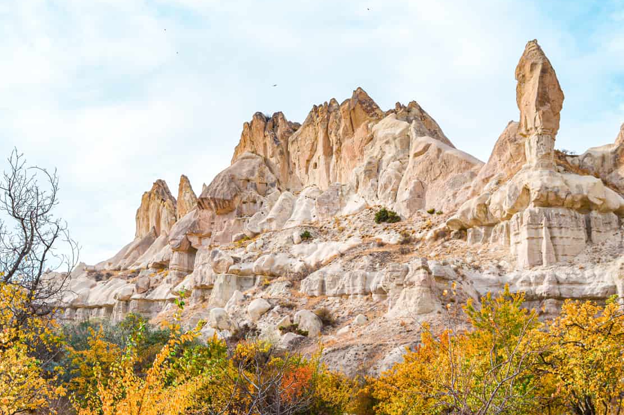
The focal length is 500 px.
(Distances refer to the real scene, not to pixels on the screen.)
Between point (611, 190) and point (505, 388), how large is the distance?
22.9 metres

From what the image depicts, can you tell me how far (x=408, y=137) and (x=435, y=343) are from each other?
1323 inches

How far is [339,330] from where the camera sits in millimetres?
24961

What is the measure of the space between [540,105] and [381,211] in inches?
535

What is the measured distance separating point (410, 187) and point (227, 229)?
22.9 m

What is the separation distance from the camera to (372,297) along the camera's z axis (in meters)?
27.1

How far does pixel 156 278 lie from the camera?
5005cm

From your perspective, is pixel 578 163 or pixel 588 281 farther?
pixel 578 163

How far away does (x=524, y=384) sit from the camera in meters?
10.3

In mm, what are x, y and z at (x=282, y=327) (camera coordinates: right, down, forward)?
(-1548, 6324, 25805)

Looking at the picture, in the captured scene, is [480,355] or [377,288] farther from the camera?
[377,288]

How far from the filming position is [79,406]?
13679 millimetres

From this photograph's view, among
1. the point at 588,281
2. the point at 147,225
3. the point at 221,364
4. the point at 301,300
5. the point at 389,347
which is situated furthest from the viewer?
the point at 147,225

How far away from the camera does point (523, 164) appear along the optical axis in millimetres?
29822

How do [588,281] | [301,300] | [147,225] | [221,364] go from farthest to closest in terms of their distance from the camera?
[147,225]
[301,300]
[588,281]
[221,364]

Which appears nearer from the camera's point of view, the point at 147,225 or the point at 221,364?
the point at 221,364

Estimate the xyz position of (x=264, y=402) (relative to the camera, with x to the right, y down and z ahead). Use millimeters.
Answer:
(-1353, 5513, 13763)

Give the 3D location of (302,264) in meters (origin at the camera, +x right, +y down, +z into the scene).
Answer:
(-0.64, 3.99, 34.25)

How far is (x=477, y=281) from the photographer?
25.3 meters

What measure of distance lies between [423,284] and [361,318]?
3.82m

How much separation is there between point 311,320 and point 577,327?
16.7 m

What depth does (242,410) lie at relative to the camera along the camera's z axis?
15008 millimetres

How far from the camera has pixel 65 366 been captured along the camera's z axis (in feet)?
58.7
